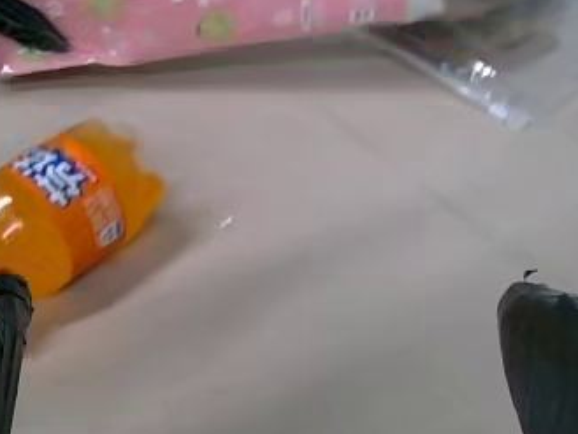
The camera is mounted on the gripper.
- How do the surface at 564,368 and the bottle at 16,227 compare, which is closer to the camera? Reply in plain English.
- The surface at 564,368.
- How do the surface at 194,99 and the surface at 536,296 compare, which is closer to the camera? Reply in plain English.
- The surface at 536,296.
- How do the surface at 259,415 and the surface at 543,32 compare, which is closer to the camera? Reply in plain English.
- The surface at 259,415.
- Roughly how far is the surface at 564,368 from the bottle at 16,227 in the actual scene? Reply in plain English.
- It's about 9.2 in.
- How far off is the surface at 218,324 from whoever took this picture? Reply in plain English.
- I'd say 11.7 in.
